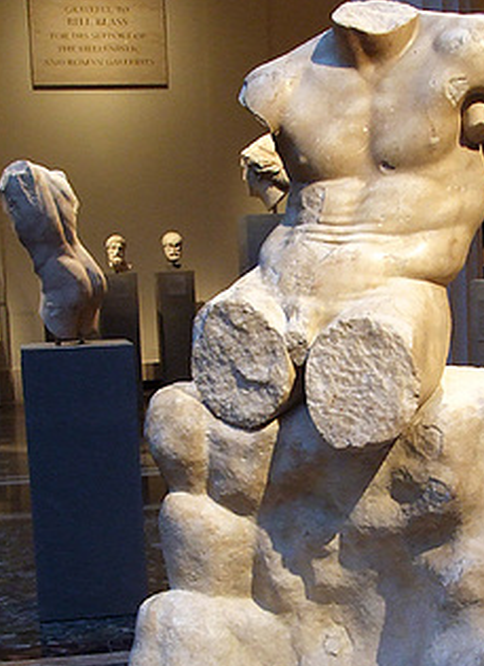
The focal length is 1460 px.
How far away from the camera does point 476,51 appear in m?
2.80

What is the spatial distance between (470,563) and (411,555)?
15 centimetres

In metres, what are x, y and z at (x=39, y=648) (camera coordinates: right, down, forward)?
(-0.82, 1.27, 5.86)

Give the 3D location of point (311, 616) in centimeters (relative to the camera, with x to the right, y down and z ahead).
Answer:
(14, 55, 283)

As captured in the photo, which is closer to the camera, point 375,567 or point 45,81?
point 375,567

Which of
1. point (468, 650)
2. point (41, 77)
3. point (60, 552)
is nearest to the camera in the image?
point (468, 650)

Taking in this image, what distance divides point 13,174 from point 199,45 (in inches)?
357

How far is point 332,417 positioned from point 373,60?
74 centimetres

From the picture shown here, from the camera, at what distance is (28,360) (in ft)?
20.7

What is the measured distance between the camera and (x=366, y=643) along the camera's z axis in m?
2.82

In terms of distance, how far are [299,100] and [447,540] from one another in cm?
91

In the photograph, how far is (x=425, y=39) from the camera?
2.89 meters

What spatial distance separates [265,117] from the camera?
9.60ft

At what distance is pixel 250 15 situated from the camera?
1661 centimetres

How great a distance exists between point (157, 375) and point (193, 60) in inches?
139

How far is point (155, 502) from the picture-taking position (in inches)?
357

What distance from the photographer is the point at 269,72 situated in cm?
297

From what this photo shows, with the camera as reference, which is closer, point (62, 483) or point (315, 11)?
point (62, 483)

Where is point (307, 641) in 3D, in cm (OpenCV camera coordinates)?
(13, 60, 282)

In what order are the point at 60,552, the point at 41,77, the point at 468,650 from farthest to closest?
the point at 41,77, the point at 60,552, the point at 468,650

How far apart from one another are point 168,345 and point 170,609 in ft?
42.1

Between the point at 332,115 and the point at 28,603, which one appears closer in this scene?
the point at 332,115

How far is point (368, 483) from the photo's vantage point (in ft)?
8.94
